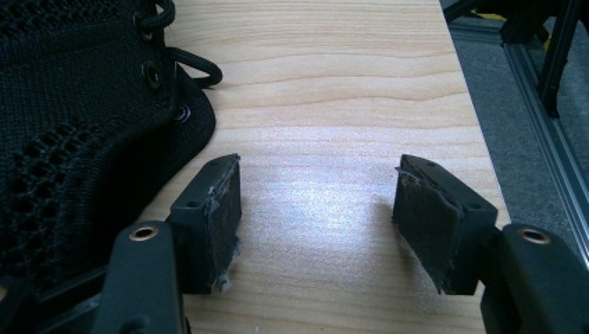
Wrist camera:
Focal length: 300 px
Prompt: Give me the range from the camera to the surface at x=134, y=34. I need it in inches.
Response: It's about 4.0 in away.

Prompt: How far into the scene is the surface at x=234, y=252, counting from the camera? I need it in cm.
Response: Maybe 9.8 cm.

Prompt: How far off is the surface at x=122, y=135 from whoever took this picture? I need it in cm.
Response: 8.3 cm, roughly.

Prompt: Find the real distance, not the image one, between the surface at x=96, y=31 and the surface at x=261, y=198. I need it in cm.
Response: Just about 7.4 cm.

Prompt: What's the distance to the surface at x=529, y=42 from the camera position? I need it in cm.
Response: Estimated at 103.9 cm.

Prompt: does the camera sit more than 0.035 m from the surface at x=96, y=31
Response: yes

